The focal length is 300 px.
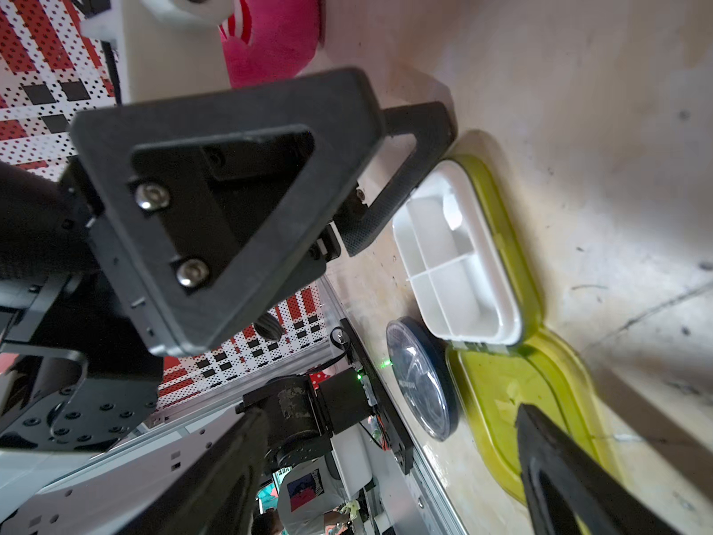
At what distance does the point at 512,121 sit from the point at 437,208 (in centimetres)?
4.3

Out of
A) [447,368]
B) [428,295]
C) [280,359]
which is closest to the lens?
[428,295]

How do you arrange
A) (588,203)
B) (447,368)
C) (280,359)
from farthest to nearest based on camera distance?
(280,359) → (447,368) → (588,203)

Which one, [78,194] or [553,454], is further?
[78,194]

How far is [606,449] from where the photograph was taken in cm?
9.0

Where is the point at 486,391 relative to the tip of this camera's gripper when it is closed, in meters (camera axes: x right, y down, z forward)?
(0.053, 0.007, 0.045)

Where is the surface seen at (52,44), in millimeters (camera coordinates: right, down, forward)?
(-357, -246, 391)

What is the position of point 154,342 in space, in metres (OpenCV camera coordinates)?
(-0.066, 0.023, 0.107)

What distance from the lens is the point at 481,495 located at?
19.1 centimetres

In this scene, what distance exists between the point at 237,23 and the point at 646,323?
25.0cm

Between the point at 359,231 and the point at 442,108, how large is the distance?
0.207 feet

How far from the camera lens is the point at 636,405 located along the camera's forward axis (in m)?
0.076

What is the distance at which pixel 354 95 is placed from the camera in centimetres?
6.2

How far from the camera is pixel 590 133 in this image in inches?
2.66

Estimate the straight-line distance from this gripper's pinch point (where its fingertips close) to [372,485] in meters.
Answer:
0.768

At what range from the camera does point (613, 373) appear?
80mm

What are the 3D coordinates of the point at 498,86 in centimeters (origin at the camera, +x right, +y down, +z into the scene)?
(4.5, -5.3, 8.8)

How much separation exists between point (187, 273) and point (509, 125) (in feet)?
0.341

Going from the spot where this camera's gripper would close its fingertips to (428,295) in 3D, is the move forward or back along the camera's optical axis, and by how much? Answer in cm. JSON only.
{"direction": "forward", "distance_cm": 4.0}

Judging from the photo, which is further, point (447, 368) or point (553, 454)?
point (447, 368)

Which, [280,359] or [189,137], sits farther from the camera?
[280,359]

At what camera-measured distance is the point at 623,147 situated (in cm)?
6.2

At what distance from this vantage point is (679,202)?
55mm

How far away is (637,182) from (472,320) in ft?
0.229

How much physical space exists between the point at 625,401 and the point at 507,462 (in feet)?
0.261

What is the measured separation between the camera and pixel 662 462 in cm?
7.4

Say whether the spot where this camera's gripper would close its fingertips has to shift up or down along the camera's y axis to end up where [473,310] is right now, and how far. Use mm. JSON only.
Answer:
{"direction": "up", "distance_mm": 33}
